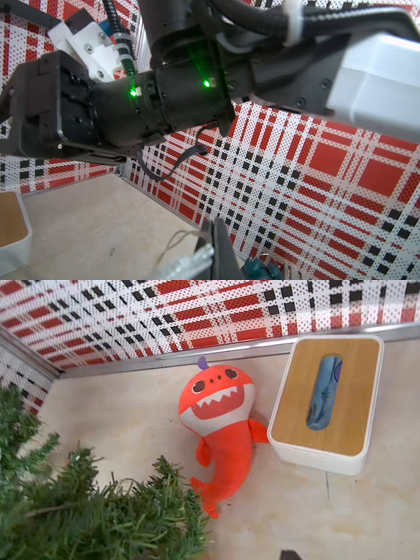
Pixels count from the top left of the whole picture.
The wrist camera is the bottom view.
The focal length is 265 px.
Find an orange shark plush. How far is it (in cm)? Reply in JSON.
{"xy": [219, 426], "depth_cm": 39.2}
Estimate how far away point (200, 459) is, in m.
0.42
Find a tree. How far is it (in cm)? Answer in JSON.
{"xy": [35, 541], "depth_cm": 17.2}
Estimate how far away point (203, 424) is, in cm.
40.3
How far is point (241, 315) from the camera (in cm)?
54.3
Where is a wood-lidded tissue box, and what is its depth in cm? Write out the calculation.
Position in the image: (325, 406)
Edge pixels: (313, 467), (333, 336)
Size in the image = √((333 - 313)² + (467 - 336)²) = 133 px
True size ≈ 18.5 cm
Distance = focal length · true size / size in the image = 265 · 18.5 / 133 = 36.9 cm
